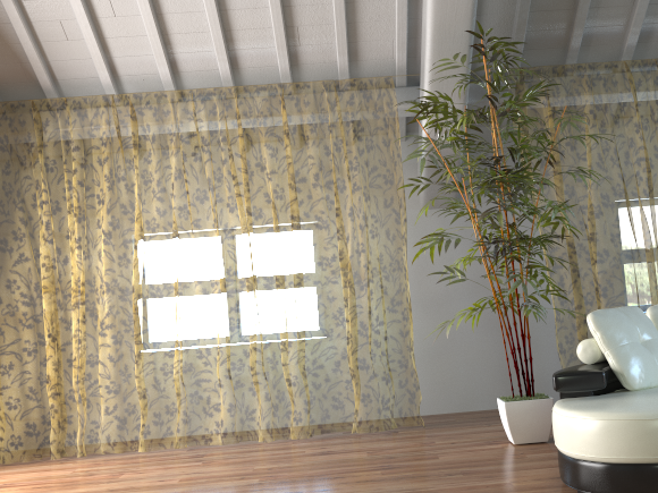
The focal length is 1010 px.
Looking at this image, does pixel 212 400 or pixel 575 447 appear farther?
pixel 212 400

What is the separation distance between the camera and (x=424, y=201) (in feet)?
26.4

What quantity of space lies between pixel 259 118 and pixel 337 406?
13.9 feet

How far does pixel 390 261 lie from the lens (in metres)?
14.0

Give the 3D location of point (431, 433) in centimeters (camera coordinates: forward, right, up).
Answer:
(687, 70, -128)

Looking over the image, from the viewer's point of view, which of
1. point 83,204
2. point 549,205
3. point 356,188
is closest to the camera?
point 549,205

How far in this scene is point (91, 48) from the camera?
706 cm

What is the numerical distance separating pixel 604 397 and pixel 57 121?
42.7 feet

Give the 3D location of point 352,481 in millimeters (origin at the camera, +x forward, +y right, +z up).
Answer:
(5251, 124, -1213)

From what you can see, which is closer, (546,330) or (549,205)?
(549,205)

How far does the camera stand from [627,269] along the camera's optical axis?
40.8 ft

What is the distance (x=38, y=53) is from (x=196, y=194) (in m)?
8.26

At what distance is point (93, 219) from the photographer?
1610 cm

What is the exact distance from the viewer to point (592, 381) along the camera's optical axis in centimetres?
460

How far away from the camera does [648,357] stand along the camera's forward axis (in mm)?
4875

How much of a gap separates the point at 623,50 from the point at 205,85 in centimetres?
313

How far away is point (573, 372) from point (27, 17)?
4406mm

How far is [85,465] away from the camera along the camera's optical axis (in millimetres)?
6854

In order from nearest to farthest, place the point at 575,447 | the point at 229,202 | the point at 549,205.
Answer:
the point at 575,447, the point at 549,205, the point at 229,202

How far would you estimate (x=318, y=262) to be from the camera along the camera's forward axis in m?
14.5

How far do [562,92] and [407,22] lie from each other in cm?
629

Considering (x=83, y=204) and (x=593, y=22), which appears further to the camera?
(x=83, y=204)

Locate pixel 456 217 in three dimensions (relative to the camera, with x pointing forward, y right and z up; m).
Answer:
(6.72, 0.86, 0.20)
